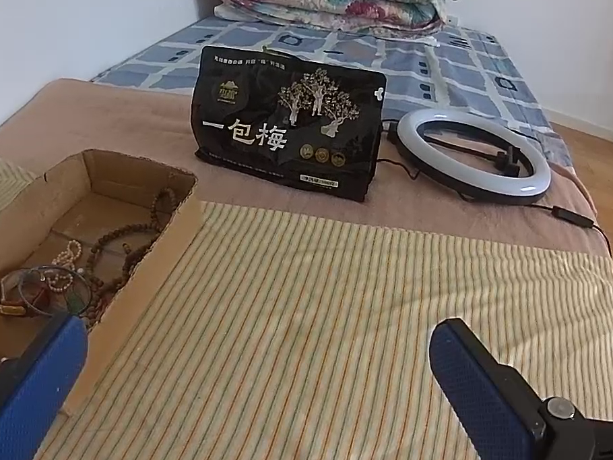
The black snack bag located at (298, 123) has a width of 6.1 inches.
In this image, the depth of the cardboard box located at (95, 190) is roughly 18.8 inches.
